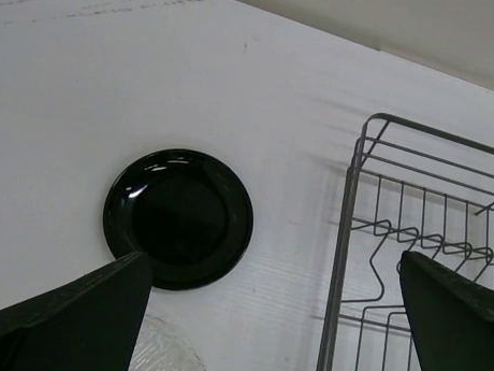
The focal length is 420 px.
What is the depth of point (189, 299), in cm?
42.8
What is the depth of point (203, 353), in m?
0.418
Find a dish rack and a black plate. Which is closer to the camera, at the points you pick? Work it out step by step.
Dish rack: pixel (487, 211), depth ~ 55.4 cm
Black plate: pixel (176, 208), depth ~ 44.2 cm
Comparison: 44.2 < 55.4
Closer to the camera: black plate
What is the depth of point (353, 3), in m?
0.528
